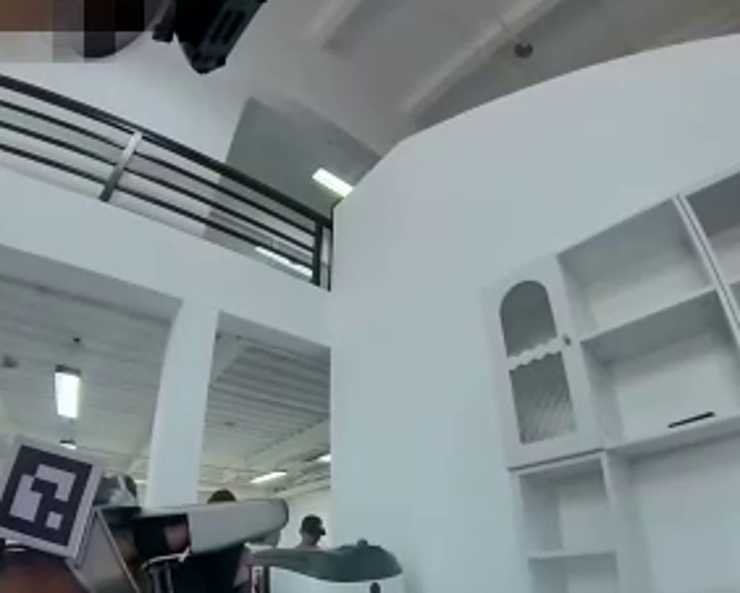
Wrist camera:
how far between point (x=324, y=554) and point (x=523, y=132)
Measure in feet. No need to be exact.
6 feet
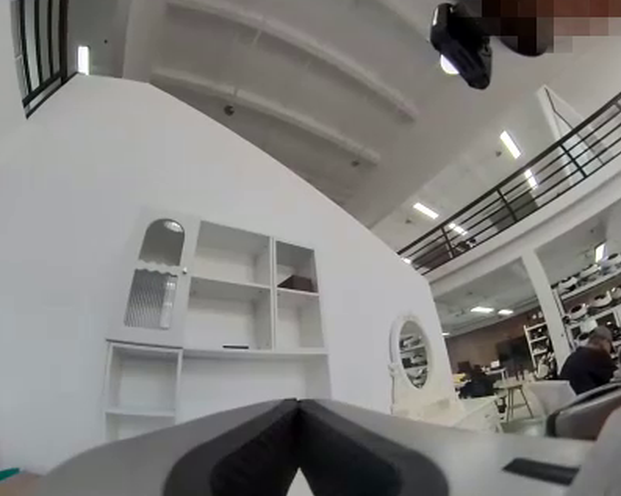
how far between point (x=470, y=279) and point (x=160, y=194)
Measure in feet. No need to be exact.
15 feet
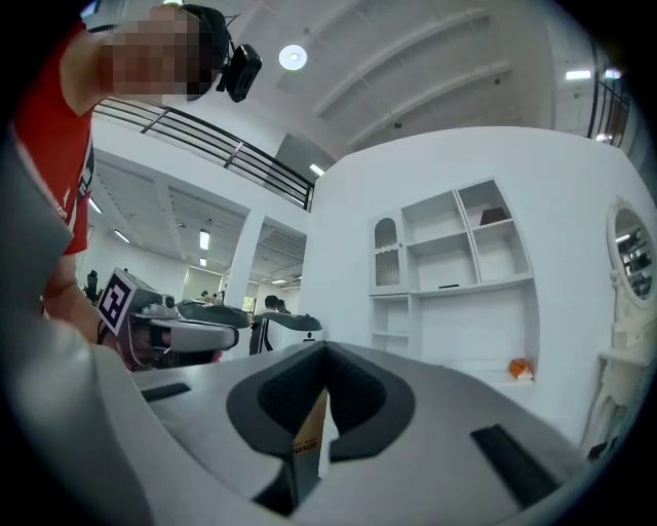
how far between point (x=224, y=273) and point (x=265, y=262)
Measure in feet. No need to be exact.
6 feet
